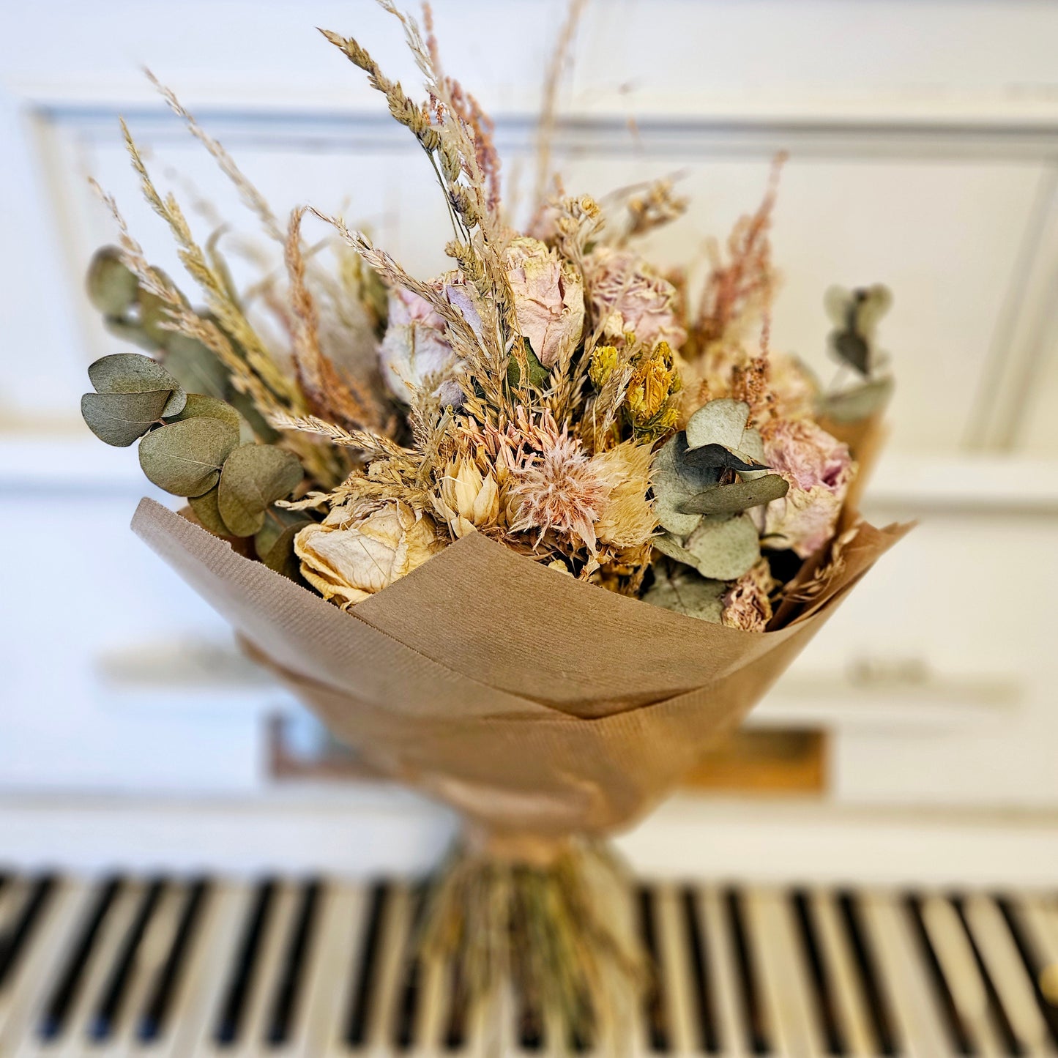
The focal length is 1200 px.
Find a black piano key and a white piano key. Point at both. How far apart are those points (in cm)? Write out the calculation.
Black piano key: pixel (77, 963), depth ≈ 64.3 cm
White piano key: pixel (389, 967), depth ≈ 64.9 cm
Gap across the image ≈ 16.6 cm
Depth gap = 64.9 - 64.3 = 0.6 cm
Straight-line distance = sqrt(gap across the image^2 + depth gap^2) = sqrt(16.6^2 + 0.6^2) = 16.6 cm
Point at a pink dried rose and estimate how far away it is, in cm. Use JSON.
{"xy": [807, 485], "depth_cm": 42.3}
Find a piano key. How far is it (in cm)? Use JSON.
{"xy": [173, 960], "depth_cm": 64.4}
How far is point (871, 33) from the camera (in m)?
0.52
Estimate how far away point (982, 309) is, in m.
0.58
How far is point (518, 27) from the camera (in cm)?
52.7
